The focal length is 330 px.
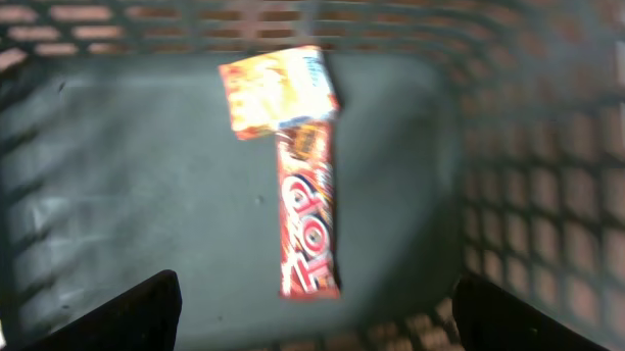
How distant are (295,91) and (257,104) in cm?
2.8

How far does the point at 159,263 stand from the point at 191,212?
0.046 m

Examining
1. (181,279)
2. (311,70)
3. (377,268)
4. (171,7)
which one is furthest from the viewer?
(377,268)

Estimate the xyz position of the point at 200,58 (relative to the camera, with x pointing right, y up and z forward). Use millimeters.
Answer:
(-84, 87, 247)

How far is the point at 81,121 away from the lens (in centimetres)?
24.2

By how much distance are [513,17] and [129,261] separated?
0.322 metres

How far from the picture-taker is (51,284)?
243 millimetres

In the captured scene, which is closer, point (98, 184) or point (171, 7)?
point (171, 7)

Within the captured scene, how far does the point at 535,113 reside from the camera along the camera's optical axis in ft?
0.743

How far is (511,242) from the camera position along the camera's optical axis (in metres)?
0.252

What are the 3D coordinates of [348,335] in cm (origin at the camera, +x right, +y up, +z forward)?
(3.0, -13.2, 27.3)

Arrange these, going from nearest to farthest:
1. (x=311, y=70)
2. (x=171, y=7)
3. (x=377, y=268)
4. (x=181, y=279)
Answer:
1. (x=171, y=7)
2. (x=311, y=70)
3. (x=181, y=279)
4. (x=377, y=268)

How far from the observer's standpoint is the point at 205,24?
7.94 inches

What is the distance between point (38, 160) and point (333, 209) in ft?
0.732

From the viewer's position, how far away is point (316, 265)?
26.5cm

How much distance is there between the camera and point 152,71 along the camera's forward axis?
0.248 metres

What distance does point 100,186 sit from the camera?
0.248 m

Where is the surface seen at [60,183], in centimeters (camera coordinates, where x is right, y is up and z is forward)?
(-18.4, -0.6, 24.2)

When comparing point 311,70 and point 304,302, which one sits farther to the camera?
point 304,302

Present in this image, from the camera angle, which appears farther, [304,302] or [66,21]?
[304,302]

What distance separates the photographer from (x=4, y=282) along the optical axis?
0.226m

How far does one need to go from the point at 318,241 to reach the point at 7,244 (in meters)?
0.218

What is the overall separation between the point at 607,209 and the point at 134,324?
24.4 centimetres
